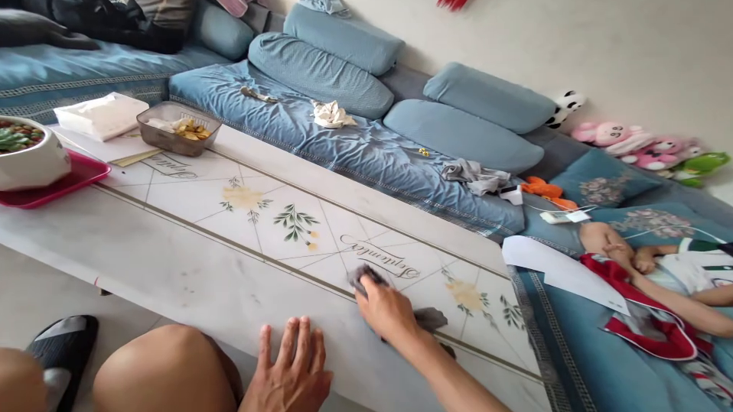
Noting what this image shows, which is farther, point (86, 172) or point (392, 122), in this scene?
point (392, 122)

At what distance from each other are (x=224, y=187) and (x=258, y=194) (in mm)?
84

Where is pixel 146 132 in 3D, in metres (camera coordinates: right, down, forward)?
(-0.501, -0.223, 0.442)

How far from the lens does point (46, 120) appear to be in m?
0.509

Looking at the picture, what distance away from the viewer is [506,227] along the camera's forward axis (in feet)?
4.030

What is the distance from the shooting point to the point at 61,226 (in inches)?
11.51

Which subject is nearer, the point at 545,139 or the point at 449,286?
the point at 449,286

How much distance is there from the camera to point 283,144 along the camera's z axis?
1.006 meters

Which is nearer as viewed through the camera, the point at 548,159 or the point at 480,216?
the point at 480,216

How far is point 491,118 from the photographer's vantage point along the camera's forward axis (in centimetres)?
145.4

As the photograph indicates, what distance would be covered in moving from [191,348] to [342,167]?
0.914 meters

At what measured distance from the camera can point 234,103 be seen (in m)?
0.906

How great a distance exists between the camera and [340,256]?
529 millimetres

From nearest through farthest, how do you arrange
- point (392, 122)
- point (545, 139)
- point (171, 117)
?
point (171, 117), point (392, 122), point (545, 139)

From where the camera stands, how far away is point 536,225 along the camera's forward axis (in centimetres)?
133.5

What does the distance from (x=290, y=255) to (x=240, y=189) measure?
0.798 ft

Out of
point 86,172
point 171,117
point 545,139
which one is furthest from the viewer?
point 545,139

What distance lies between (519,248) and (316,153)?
1.020m

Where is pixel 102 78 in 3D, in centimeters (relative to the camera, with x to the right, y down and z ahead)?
(-92.8, -60.0, 64.1)

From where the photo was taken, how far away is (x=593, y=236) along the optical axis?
1298 mm

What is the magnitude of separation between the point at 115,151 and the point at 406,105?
1.386m

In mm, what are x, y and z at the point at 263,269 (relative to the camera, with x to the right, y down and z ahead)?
(-192, 157, 416)

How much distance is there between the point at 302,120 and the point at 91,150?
777 millimetres
